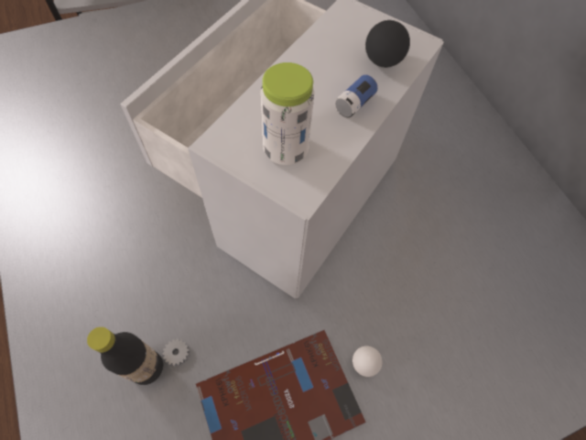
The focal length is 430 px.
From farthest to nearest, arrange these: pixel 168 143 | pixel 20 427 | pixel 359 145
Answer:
pixel 20 427 > pixel 168 143 > pixel 359 145

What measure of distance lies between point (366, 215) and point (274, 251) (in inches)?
11.73

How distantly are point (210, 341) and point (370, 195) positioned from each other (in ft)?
1.481

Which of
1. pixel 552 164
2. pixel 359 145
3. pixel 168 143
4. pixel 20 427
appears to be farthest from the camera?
pixel 552 164

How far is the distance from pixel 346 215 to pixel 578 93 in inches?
20.67

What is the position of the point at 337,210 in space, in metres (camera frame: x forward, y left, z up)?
(0.690, -0.071, 0.015)

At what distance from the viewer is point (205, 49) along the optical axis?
0.720 metres

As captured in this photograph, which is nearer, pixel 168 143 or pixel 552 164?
pixel 168 143

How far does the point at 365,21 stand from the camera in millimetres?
726

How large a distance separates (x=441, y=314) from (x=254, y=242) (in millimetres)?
393

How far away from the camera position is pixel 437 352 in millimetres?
797

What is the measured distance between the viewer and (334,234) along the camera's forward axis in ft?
2.630

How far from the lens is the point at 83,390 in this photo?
2.450 ft

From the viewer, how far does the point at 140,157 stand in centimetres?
97.7

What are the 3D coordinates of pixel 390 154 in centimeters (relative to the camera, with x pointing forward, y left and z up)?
(87.9, -19.8, 13.3)

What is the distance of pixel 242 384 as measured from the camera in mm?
748

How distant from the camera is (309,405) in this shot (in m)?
0.736

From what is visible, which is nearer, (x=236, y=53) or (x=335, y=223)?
(x=335, y=223)

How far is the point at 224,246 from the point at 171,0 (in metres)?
0.804

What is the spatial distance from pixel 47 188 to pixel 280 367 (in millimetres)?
626

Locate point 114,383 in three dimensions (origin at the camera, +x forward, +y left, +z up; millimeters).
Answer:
(754, 310, -285)

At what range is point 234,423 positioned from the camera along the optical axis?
72.0 cm

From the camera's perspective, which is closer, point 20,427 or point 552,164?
point 20,427
